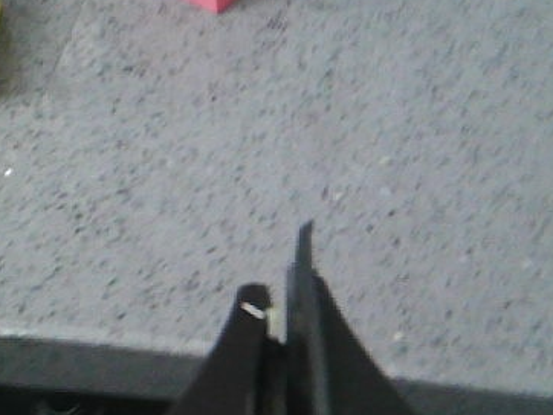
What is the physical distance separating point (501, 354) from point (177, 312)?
99 mm

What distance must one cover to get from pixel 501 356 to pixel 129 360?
0.372 ft

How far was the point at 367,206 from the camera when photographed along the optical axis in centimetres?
26.0

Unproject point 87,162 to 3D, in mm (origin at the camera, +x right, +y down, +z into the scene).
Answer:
(-68, -16, 270)

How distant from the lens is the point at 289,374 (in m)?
0.10

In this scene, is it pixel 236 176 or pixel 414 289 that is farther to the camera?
pixel 236 176

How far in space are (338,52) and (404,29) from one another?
0.03 metres

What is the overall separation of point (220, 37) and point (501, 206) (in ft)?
0.43

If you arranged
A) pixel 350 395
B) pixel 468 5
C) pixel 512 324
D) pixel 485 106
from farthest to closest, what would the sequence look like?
pixel 468 5
pixel 485 106
pixel 512 324
pixel 350 395

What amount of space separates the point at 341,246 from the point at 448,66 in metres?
0.10

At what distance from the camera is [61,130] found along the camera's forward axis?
0.912 ft

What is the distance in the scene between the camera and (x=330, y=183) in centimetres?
26.6

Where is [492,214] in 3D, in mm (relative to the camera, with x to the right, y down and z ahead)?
(74, 2, 259)

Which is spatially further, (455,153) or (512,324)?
(455,153)

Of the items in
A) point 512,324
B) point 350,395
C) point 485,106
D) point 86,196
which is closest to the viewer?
point 350,395

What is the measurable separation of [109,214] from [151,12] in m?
0.10

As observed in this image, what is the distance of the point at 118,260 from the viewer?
24.8 cm

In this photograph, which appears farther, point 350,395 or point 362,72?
point 362,72

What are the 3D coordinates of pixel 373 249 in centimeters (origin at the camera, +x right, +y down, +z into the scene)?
(3.2, 1.4, 25.1)

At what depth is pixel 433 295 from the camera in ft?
0.80

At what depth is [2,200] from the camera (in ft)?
0.85

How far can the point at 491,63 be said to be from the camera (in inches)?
11.84

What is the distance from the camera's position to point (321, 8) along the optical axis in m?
0.32
